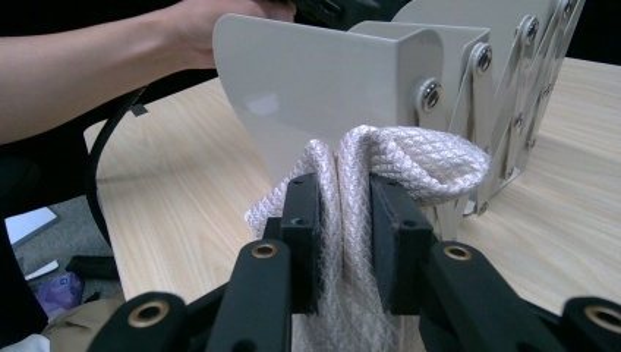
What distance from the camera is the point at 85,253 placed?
1.16 metres

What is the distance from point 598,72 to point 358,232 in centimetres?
49.5

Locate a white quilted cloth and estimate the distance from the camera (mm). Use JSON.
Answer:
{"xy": [381, 169], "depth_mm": 93}

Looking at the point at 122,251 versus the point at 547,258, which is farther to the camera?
the point at 122,251

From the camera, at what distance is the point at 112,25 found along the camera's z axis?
0.903ft

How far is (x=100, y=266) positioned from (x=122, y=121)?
0.77 m

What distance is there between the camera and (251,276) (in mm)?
60

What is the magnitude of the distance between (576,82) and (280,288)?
48.7 cm

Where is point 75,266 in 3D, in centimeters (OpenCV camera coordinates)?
(-78.2, 30.1, 105.2)

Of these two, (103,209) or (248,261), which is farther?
(103,209)

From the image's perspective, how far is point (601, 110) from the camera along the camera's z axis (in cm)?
33.6

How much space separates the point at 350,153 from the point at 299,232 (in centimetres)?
2.9

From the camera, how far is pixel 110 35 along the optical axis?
272 mm

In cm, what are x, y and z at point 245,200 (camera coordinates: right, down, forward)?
(-6.3, 2.4, 30.8)

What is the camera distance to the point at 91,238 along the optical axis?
121.9cm

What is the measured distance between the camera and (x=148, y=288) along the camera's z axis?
24.3cm

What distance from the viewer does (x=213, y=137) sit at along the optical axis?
413 mm

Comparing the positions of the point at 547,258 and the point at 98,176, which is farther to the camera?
the point at 98,176
